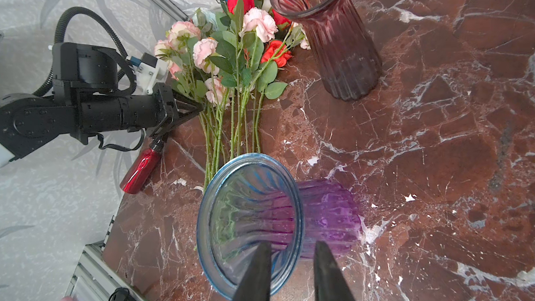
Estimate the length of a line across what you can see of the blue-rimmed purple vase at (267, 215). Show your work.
Real size ≈ 9.2 cm
Edge pixels: (234, 158), (296, 265)
Size in the image = √((296 − 234)² + (265 − 158)²) = 124 px
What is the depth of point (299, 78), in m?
0.469
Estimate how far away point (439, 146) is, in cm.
31.9
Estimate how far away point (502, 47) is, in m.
0.320
